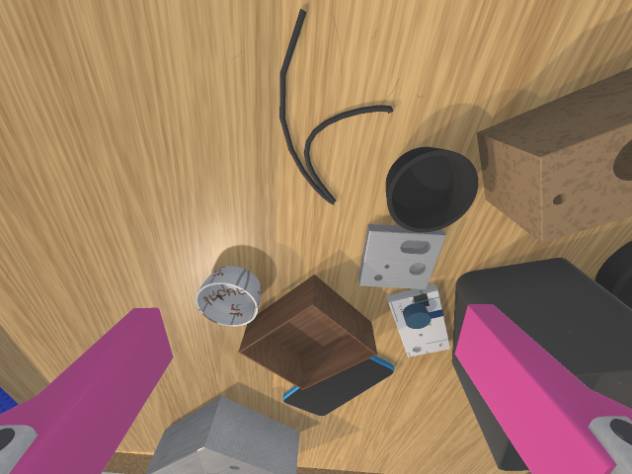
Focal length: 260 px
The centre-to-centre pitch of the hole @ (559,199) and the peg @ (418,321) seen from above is 0.150 m.
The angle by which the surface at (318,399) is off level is 0 degrees.
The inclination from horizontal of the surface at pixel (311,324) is 0 degrees.
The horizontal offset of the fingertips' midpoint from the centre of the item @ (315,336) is 0.159 m.
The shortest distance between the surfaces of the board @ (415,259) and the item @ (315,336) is 0.029 m.
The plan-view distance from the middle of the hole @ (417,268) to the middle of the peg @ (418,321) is 0.057 m.
